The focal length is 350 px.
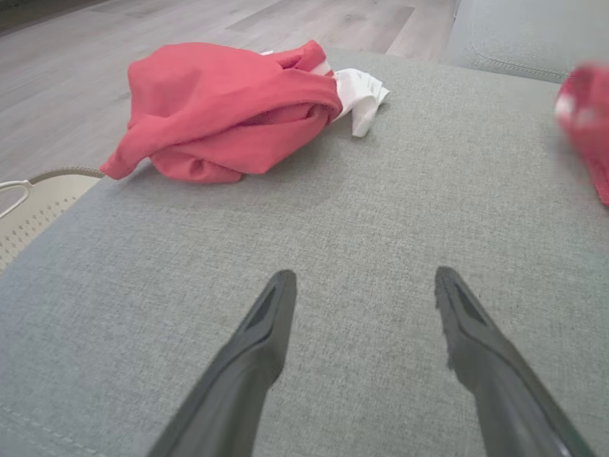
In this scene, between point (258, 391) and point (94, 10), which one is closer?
point (258, 391)

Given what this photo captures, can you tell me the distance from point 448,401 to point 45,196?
692mm

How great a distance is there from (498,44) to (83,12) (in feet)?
6.445

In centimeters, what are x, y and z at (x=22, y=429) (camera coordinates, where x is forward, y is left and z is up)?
(16.8, 12.6, -9.1)

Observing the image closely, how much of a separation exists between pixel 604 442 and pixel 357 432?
0.101 metres

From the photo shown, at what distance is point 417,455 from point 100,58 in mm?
1634

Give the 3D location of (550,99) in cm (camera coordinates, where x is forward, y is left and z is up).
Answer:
(30.9, -23.5, 12.6)

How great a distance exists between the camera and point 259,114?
21.2 centimetres

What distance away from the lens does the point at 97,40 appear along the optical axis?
1532 mm

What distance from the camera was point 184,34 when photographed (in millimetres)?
1584

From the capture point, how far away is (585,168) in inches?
8.73

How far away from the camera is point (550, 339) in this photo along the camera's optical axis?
14.5 cm

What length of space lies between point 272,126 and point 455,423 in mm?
177

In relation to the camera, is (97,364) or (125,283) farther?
(125,283)

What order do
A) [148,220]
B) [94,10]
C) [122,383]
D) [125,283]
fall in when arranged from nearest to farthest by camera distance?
[122,383]
[125,283]
[148,220]
[94,10]

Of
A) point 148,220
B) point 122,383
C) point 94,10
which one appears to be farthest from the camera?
point 94,10

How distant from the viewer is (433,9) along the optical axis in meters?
2.049

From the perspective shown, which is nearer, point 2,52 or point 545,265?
point 545,265

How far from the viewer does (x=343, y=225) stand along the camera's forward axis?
20.3 cm

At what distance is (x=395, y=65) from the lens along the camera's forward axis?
0.389 metres

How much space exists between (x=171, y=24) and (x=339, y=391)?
6.288ft

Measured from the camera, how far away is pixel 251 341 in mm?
81

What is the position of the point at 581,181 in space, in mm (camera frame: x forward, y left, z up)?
(212, -187, 33)
